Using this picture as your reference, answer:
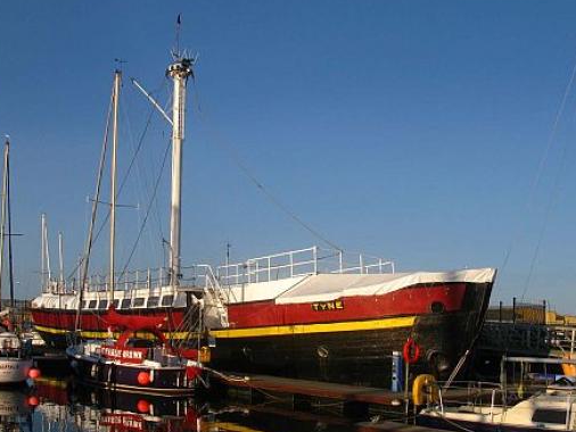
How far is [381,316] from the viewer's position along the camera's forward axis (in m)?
27.1

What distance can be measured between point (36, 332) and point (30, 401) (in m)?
31.7

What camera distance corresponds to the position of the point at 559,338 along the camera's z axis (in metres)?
36.4

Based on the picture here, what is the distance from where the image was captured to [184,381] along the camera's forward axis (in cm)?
3020

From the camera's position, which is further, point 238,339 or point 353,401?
point 238,339

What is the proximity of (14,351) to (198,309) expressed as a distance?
8906mm

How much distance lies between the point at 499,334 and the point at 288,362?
1284 cm

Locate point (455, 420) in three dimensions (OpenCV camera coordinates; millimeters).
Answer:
(4318, 5260, 19202)

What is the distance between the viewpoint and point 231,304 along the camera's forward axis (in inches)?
1310

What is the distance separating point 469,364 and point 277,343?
26.5 ft

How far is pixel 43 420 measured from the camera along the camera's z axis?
24.7m

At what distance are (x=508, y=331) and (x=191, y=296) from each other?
52.3 ft

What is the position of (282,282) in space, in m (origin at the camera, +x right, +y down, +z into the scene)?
(-0.22, 2.88, 32.07)

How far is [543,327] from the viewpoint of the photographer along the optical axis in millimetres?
35731

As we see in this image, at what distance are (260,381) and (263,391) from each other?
0.63 metres

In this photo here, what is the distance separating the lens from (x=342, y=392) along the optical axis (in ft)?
84.3

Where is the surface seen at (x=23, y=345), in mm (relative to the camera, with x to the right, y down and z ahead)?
(-12851, 6279, 35868)

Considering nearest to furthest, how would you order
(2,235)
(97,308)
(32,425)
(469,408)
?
(469,408)
(32,425)
(97,308)
(2,235)

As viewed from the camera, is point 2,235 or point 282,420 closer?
point 282,420

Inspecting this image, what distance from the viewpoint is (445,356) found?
26.5 meters

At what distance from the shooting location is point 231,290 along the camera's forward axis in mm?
34617

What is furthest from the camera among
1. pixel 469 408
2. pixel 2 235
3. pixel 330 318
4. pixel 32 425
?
pixel 2 235

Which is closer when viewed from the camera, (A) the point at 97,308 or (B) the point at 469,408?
(B) the point at 469,408
